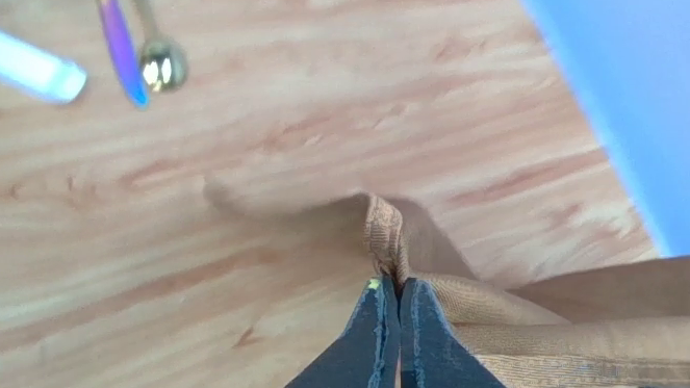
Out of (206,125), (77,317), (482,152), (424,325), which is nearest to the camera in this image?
(424,325)

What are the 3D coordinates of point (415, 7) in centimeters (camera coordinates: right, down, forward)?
(8.3, -21.5, 78.1)

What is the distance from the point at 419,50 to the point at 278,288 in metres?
0.329

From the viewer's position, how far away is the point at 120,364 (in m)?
0.515

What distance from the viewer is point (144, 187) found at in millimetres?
577

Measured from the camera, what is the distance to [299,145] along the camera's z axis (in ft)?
2.135

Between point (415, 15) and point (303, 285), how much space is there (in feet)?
1.175

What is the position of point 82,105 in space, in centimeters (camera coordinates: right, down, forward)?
(-21.8, -7.4, 58.8)

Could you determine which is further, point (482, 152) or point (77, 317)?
point (482, 152)

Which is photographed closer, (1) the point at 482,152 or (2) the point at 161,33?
(2) the point at 161,33

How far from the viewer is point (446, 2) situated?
806mm

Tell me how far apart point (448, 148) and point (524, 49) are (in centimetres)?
20.1

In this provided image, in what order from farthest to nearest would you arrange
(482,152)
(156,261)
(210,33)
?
(482,152)
(210,33)
(156,261)

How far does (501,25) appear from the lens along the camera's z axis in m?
0.824

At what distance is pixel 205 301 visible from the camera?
558 mm

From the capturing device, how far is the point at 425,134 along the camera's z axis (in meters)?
0.711

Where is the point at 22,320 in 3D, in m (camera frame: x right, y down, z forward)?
(-0.232, 0.092, 0.505)

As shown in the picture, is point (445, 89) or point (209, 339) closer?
point (209, 339)

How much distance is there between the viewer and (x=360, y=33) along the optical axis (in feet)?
2.413

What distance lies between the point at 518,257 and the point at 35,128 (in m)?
0.463

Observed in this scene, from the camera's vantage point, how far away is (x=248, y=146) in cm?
63.0

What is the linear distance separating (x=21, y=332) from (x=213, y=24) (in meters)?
0.330

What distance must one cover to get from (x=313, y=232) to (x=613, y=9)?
498 mm
